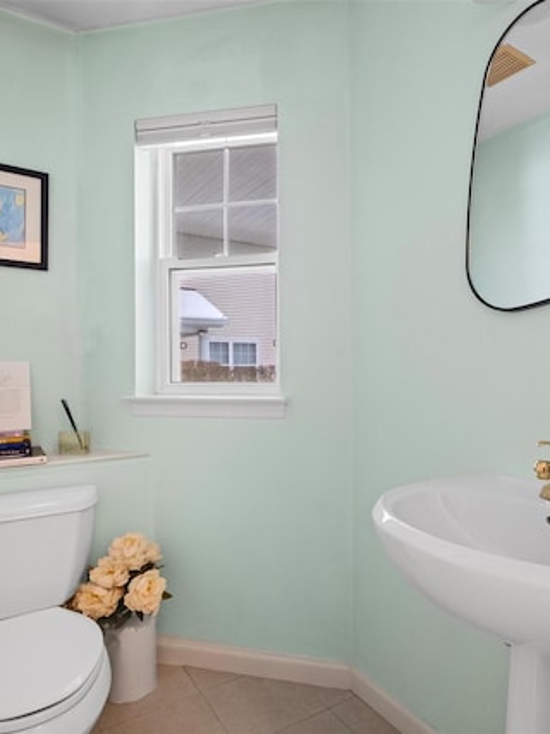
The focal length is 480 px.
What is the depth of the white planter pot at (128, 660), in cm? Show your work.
Edge pixels: (131, 619), (135, 701)
True size ≈ 27.7 cm
Apparent size = sqrt((135 - 131)^2 + (701 - 619)^2) = 82 px
Distance from the camera = focal length * true size / apparent size = 480 * 27.7 / 82 = 162.1 cm
